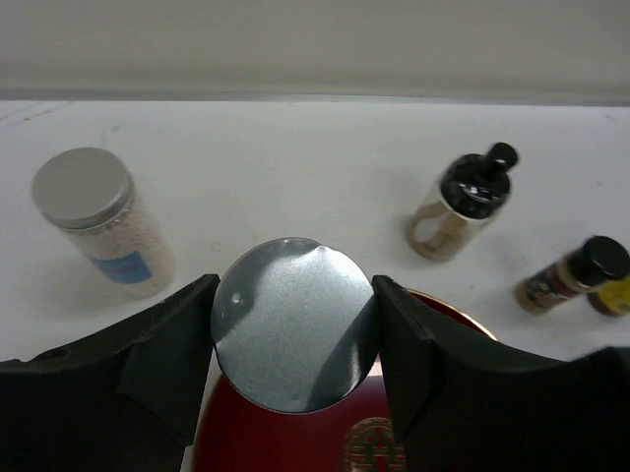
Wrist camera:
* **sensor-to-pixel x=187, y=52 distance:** 47.1 centimeters
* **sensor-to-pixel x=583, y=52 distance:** 51.1 centimeters
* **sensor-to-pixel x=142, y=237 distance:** 28.9 centimeters
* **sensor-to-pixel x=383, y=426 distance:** 33.2 centimeters
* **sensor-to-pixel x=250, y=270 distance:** 12.9 centimeters
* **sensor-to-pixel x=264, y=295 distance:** 12.6 centimeters
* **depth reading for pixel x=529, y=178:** 48.5 centimeters
